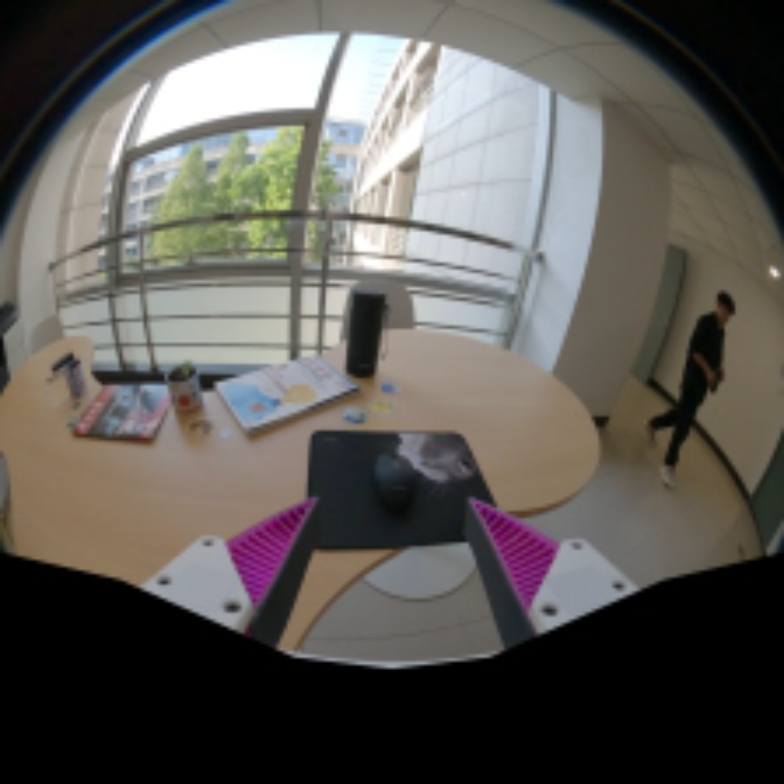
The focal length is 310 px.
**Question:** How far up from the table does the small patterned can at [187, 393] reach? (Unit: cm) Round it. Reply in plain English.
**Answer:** It's 8 centimetres tall.

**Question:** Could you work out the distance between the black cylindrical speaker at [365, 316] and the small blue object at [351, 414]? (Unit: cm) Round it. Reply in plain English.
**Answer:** 23 centimetres or so.

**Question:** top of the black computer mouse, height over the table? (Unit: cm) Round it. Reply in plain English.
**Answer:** It reaches 4 centimetres.

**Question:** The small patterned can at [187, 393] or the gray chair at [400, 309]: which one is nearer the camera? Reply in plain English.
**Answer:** It's the small patterned can.

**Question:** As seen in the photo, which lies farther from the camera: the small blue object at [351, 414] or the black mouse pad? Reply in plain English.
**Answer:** I'd go with the small blue object.

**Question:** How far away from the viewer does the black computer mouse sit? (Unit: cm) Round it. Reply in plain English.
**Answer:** Close to 44 centimetres.

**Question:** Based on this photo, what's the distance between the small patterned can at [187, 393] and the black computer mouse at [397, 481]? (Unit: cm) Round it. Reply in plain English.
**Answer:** About 43 centimetres.

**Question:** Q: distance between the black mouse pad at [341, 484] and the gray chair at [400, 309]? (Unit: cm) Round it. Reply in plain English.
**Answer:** approx 117 centimetres

